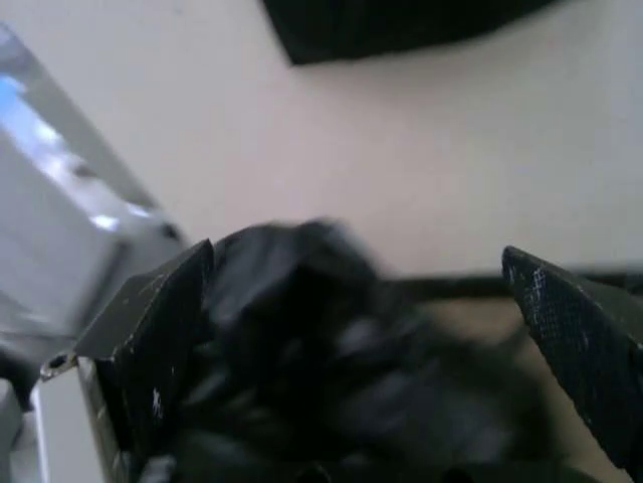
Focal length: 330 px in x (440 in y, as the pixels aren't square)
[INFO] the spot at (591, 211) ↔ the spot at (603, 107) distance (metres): 0.124
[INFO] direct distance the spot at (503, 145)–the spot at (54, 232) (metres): 1.302
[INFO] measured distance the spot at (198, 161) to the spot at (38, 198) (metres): 0.867
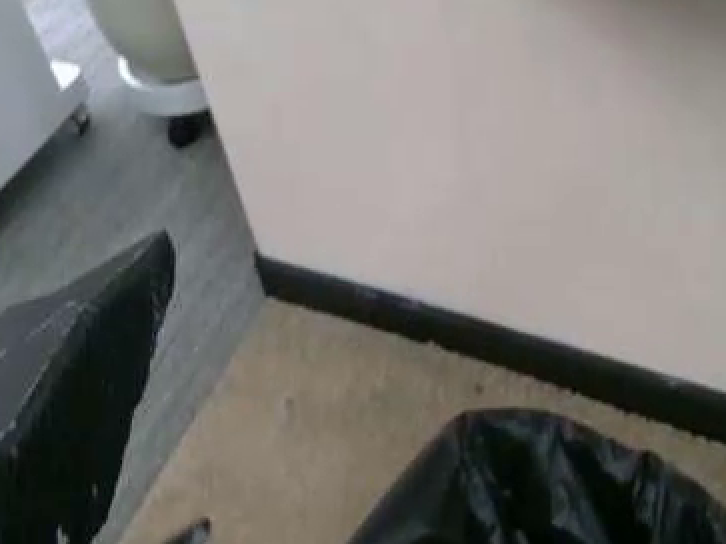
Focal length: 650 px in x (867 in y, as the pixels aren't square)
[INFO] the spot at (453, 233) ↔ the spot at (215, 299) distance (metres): 0.447
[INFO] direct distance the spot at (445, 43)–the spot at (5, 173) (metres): 1.051
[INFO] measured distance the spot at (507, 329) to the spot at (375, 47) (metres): 0.294
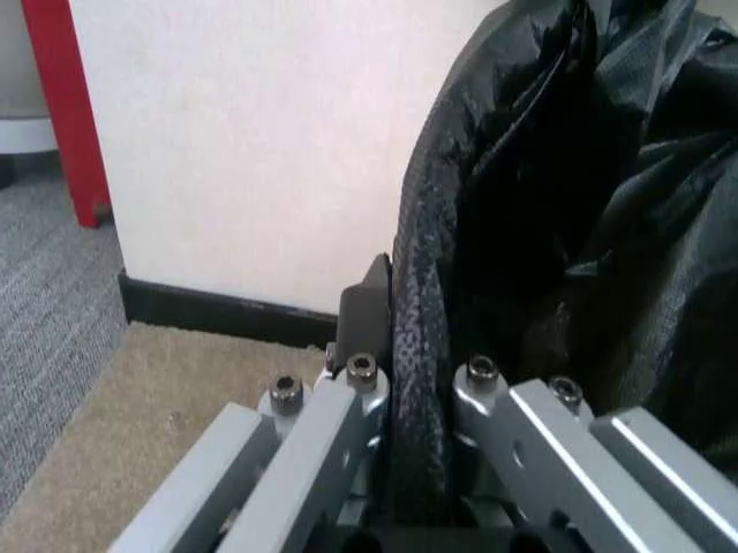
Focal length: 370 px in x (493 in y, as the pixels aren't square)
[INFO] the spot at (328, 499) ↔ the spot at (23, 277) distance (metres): 0.760
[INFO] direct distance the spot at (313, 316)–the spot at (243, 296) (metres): 0.101
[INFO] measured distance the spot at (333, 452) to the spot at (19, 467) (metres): 0.506
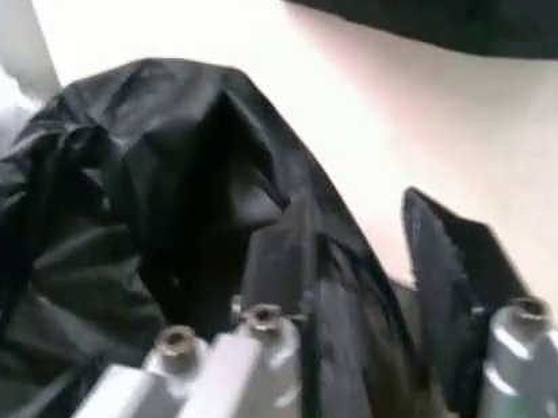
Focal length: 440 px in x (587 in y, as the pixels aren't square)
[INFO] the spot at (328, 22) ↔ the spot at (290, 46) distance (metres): 0.052
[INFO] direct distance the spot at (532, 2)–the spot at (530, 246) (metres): 0.239
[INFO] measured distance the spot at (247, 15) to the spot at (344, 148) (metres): 0.160
